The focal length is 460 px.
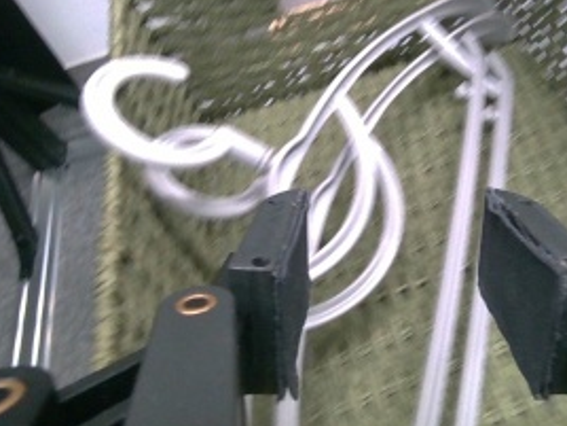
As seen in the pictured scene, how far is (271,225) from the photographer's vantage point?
0.090 meters

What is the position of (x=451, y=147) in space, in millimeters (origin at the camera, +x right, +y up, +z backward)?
(112, 43, -291)

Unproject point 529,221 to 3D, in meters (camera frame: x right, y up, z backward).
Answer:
(0.048, -0.002, -0.083)

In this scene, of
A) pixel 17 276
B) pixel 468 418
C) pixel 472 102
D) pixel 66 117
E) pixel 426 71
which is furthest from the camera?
pixel 66 117

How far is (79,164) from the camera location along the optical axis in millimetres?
1342

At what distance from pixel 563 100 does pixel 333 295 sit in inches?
7.99

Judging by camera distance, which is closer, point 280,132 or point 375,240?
point 375,240

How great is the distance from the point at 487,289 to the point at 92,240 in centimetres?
119.7

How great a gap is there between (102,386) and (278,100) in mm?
304

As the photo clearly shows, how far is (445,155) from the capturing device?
289 mm

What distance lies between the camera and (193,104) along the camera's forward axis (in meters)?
0.344

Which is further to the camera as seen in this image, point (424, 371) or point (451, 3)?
point (451, 3)

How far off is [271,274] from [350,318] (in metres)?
0.182

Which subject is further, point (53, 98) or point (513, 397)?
point (53, 98)

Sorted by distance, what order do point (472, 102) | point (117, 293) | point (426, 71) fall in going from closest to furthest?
point (117, 293) < point (472, 102) < point (426, 71)

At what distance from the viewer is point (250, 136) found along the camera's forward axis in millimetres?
340

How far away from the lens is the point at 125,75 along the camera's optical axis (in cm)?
21.4

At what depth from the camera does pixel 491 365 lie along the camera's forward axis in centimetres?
21.6

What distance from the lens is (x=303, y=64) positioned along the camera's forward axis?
33.6cm

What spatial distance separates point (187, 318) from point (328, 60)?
0.985 ft

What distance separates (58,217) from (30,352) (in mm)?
349

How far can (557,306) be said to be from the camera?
0.226ft

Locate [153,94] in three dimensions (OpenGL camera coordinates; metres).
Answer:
(-0.072, 0.067, -0.270)
